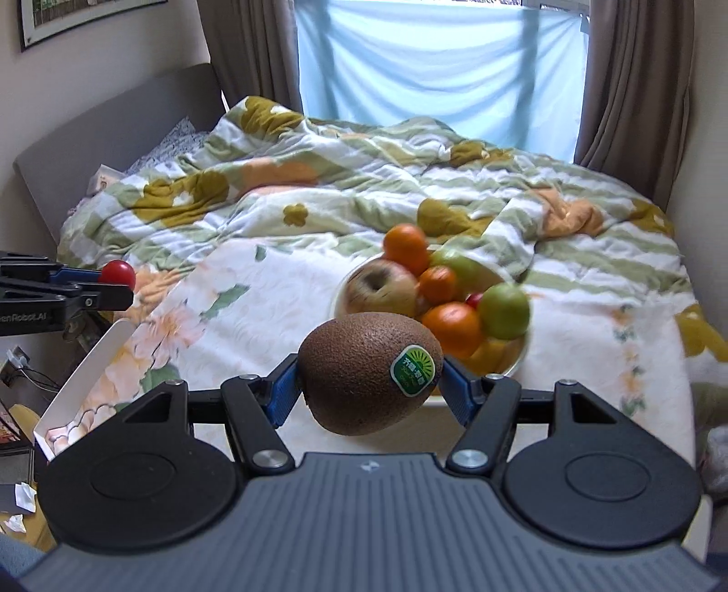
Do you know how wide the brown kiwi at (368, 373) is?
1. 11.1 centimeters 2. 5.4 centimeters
2
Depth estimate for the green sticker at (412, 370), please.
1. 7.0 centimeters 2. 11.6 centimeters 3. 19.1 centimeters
2
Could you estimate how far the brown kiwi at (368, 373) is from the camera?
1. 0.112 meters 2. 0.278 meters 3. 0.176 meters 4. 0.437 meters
1
